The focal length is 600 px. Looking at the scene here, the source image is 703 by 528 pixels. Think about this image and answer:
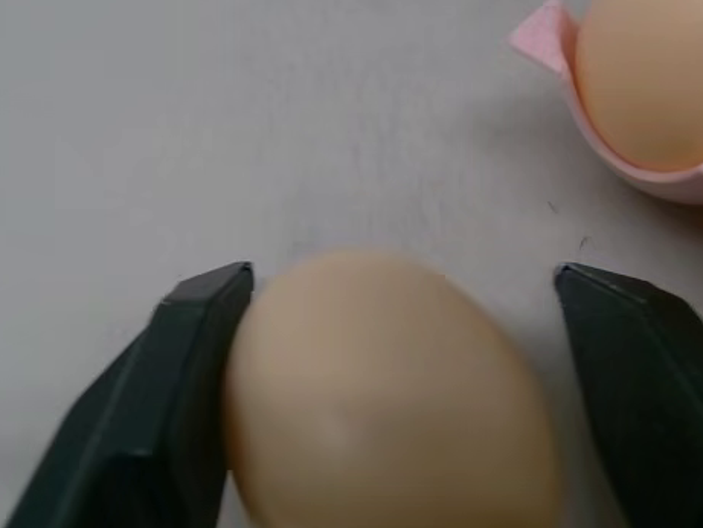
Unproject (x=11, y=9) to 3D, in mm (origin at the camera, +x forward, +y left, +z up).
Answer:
(148, 85, 64)

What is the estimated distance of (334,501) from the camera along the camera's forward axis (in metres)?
0.067

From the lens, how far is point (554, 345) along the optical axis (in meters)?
0.098

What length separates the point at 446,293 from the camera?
82mm

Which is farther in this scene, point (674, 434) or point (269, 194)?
point (269, 194)

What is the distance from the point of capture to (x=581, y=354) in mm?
95

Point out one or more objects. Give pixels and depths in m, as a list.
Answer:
- single loose egg (389, 418): 0.068 m

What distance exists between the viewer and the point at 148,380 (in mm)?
69

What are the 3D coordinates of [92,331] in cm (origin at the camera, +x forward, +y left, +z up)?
(10.1, 4.4, -1.1)

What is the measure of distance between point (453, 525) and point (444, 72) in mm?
88

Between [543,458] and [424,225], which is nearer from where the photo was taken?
[543,458]

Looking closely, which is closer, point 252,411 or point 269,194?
point 252,411

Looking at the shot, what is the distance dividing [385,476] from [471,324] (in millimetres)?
23

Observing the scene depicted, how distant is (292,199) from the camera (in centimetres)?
11.2

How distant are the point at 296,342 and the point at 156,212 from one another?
0.053m

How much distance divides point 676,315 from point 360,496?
0.047 meters

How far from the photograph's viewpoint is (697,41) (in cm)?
7.3

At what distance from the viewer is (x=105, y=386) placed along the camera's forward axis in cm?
6.9
